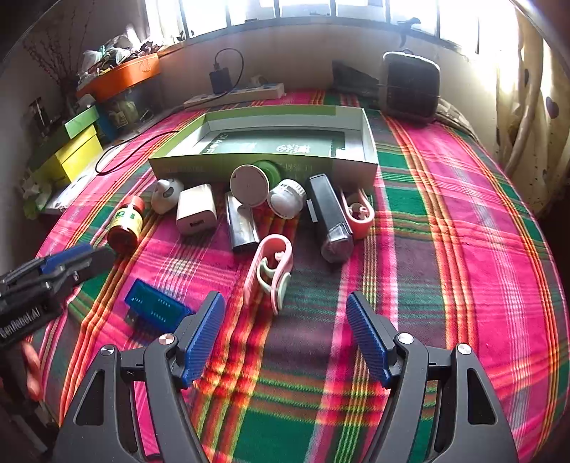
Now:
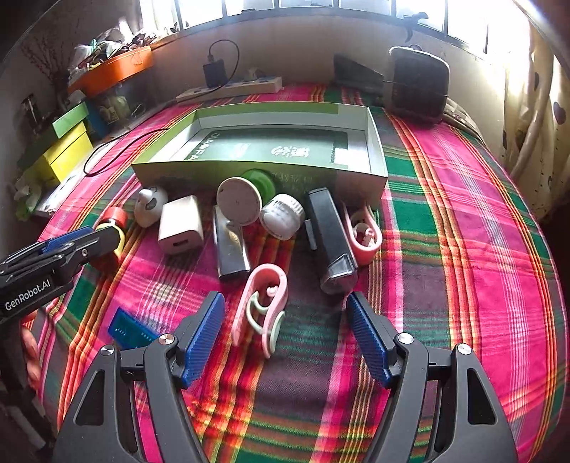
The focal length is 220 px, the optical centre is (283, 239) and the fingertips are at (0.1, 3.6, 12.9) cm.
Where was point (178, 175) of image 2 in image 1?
[193, 169]
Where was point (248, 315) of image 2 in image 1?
[258, 276]
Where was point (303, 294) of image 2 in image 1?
[306, 261]
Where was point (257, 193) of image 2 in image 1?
[265, 177]
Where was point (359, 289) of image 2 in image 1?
[355, 257]
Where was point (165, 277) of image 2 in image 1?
[181, 253]
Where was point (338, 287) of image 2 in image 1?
[337, 256]
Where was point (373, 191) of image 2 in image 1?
[366, 176]
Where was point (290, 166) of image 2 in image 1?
[293, 157]
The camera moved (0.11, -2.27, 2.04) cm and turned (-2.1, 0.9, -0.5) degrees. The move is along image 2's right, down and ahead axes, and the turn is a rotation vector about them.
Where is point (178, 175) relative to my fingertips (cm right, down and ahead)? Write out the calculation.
Match in image 1: (193, 169)
Lens distortion: too large to triangulate
Depth ≈ 18.1 cm
Right of the camera ≈ -9.7 cm
Down from the camera ≈ -5.9 cm
Offset = (right, down, depth) − fingertips = (-9.7, -5.9, 18.1) − (0.1, 3.6, 12.9) = (-9.8, -9.5, 5.2) cm
Between the fingers? no
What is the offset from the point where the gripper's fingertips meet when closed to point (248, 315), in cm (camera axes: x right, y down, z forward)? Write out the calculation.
Match in image 1: (258, 276)
Lens distortion: small
With the camera's turn undone = (258, 276) rotated by (2.1, -0.9, 0.5) degrees = (254, 268)
Disparity in y = 268 − 315 = -47 px
Pixels from centre = 268 − 239 = 29 px
Depth = (focal length × move down − pixels from centre × move ahead) / disparity = (220 × (-2.27) − 29 × 2.04) / (-47) = (-499.4 − 59.16) / (-47) = -558.56 / (-47) = 11.9 cm
Right of the camera ≈ -2.0 cm
Down from the camera ≈ 4.3 cm
Offset = (right, down, depth) − fingertips = (-2.0, 4.3, 11.9) − (0.1, 3.6, 12.9) = (-2.1, 0.7, -1.0) cm
Between the fingers? maybe
